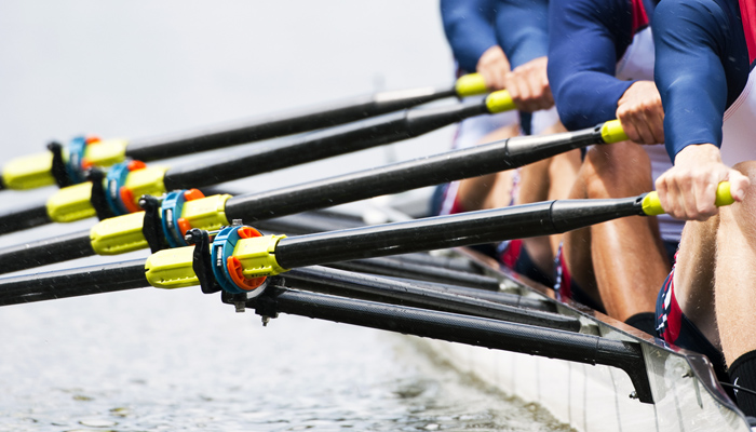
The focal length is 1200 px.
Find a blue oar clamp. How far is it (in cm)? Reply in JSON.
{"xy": [231, 262], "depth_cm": 184.0}
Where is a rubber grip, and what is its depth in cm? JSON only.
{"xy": [658, 210], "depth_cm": 163.8}
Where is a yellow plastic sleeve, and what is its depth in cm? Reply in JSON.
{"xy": [183, 261], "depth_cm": 189.9}
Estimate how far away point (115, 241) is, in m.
2.178
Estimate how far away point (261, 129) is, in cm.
282.2
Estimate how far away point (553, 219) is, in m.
1.681
